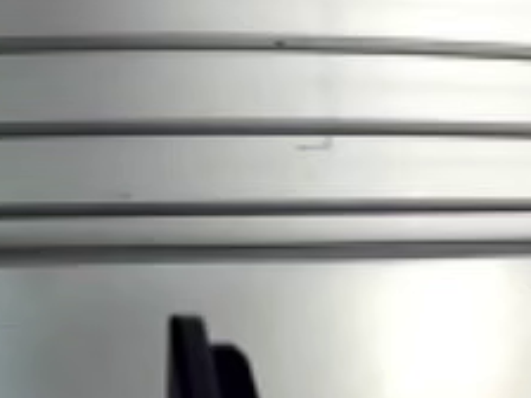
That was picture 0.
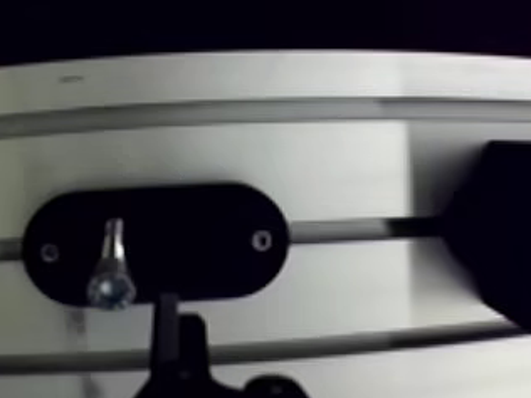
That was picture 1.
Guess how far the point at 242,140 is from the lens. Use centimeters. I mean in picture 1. 25.6 cm
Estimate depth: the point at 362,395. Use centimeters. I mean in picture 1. 27.8 cm
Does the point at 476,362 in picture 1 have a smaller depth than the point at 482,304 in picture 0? Yes
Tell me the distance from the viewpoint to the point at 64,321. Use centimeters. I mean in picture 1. 25.2 cm
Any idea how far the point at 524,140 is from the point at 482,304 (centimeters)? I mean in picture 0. 11.0 cm
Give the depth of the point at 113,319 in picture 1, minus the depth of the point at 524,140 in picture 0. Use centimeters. -31.7 cm
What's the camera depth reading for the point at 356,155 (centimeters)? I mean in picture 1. 26.4 cm
